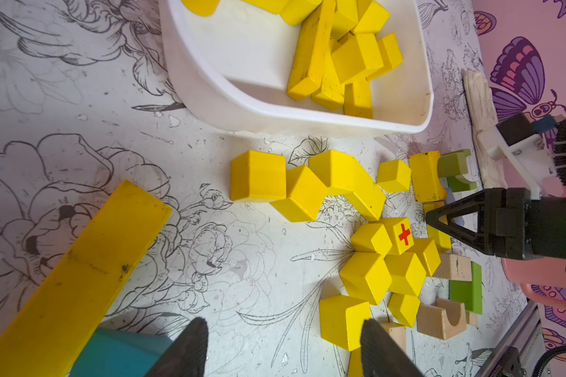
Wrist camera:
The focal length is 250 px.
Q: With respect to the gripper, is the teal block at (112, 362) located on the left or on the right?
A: Left
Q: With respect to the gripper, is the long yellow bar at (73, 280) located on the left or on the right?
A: Left
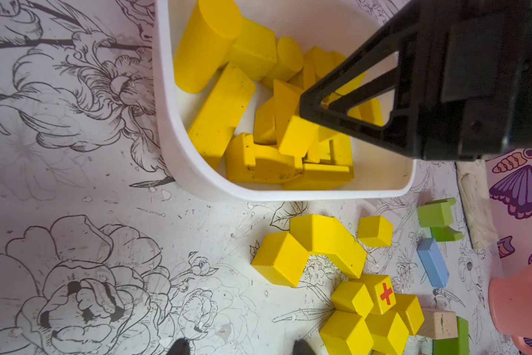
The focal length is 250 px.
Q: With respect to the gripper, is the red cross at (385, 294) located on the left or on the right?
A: Right
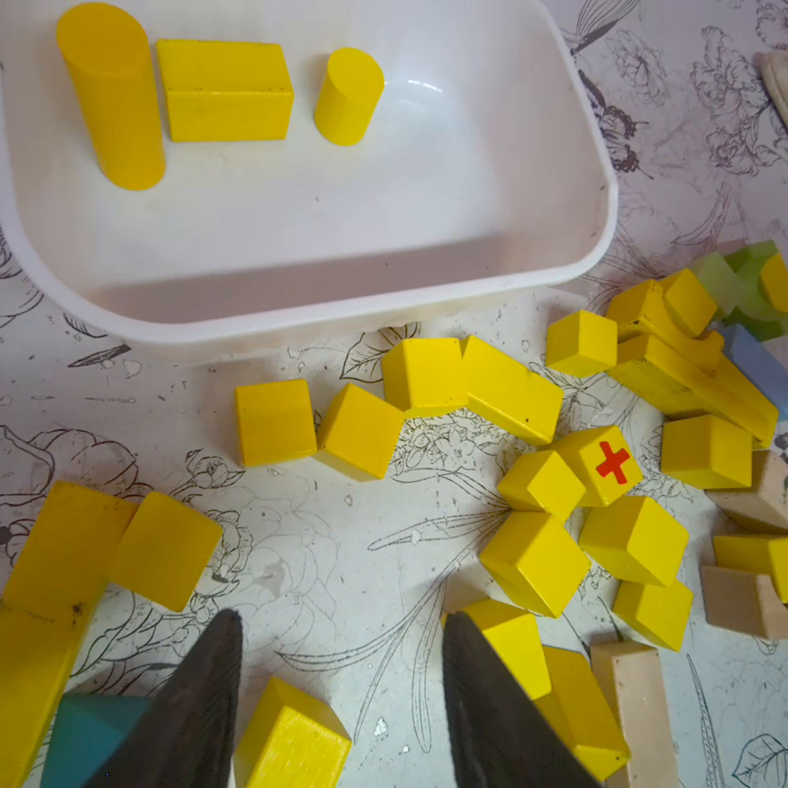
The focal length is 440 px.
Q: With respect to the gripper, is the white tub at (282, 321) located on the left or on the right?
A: Left
